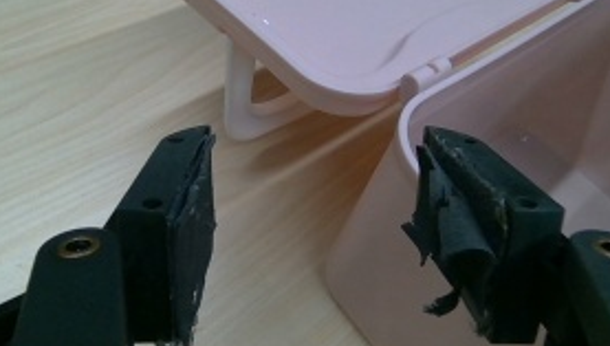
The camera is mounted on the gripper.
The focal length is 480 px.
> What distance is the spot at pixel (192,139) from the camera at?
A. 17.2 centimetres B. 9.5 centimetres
B
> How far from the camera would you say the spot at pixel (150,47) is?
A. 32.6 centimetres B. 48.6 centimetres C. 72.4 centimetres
A
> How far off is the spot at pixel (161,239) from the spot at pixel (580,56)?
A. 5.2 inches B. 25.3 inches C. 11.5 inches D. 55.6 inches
C
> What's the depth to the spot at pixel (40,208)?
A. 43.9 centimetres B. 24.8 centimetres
B
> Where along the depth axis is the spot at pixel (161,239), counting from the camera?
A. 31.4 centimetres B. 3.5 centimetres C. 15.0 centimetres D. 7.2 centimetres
D
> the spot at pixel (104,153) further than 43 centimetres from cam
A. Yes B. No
B
